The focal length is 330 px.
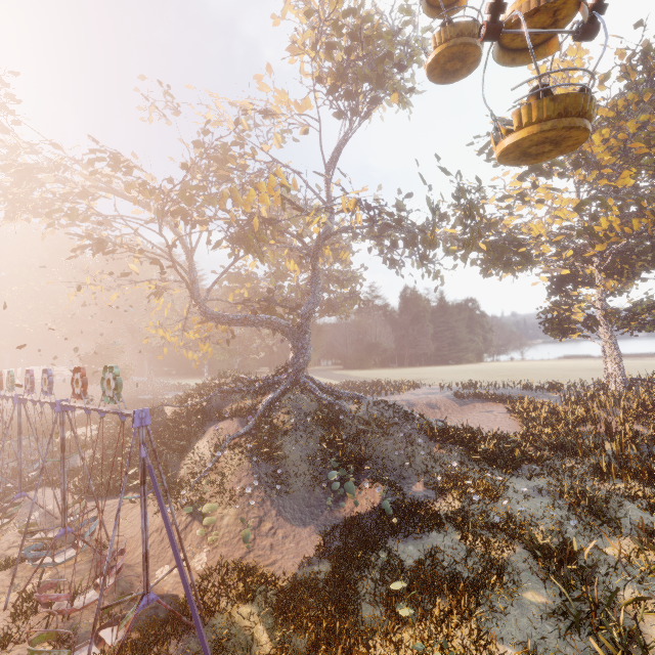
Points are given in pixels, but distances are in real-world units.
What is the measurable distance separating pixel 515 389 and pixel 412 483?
28.4 m

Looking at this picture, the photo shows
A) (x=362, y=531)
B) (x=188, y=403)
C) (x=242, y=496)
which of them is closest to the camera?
(x=362, y=531)

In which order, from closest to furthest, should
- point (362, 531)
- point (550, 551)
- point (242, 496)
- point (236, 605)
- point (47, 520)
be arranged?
point (236, 605) < point (550, 551) < point (362, 531) < point (242, 496) < point (47, 520)

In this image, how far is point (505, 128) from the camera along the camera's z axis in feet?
22.6

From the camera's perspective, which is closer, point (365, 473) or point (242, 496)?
point (242, 496)

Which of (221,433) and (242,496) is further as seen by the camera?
(221,433)

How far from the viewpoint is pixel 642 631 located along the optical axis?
24.2 ft

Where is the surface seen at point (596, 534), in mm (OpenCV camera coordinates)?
(9075, 7000, 11062)

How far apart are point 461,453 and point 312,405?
9347mm

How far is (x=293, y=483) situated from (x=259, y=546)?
3.40m

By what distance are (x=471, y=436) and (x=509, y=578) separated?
10179 millimetres

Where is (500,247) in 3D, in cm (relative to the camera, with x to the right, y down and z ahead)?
(1499, -694, 2830)

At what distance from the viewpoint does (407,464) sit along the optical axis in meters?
17.6

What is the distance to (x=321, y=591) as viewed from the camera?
1067cm

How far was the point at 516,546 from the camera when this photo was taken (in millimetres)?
10844

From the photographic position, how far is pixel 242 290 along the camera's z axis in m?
51.4

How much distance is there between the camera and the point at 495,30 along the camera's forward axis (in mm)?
6289

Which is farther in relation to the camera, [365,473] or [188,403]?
[188,403]

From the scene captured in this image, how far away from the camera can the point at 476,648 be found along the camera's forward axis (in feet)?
24.0

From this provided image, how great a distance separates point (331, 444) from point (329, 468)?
1.25 m

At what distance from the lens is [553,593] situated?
28.1ft

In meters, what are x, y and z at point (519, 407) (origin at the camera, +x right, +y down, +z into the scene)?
(17.62, 7.38, 30.08)

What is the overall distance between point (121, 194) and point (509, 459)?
3123 cm
